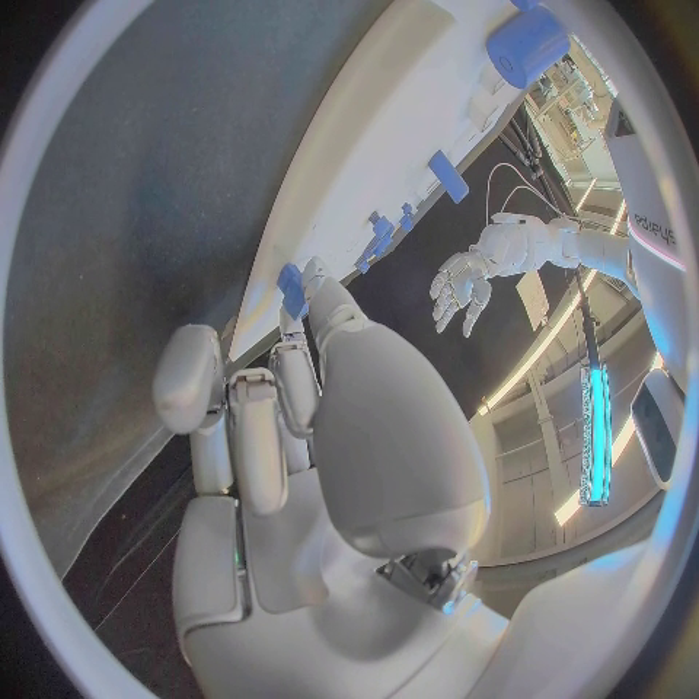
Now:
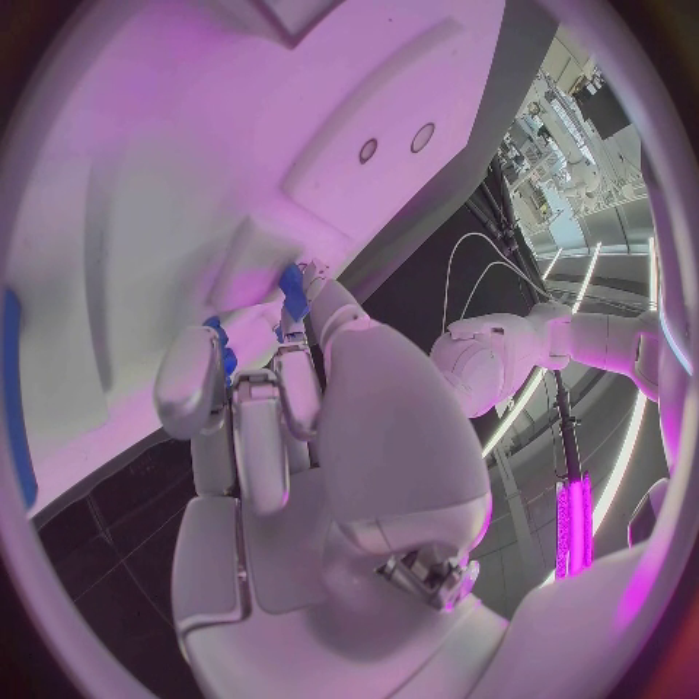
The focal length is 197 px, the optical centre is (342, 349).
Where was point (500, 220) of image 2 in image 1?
[527, 149]
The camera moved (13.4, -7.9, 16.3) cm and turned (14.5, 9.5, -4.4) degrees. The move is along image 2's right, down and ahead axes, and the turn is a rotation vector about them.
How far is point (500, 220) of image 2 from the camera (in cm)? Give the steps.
In image 1: (527, 149)
Lens distortion: too large to triangulate
Depth by eye ≈ 46.9 cm
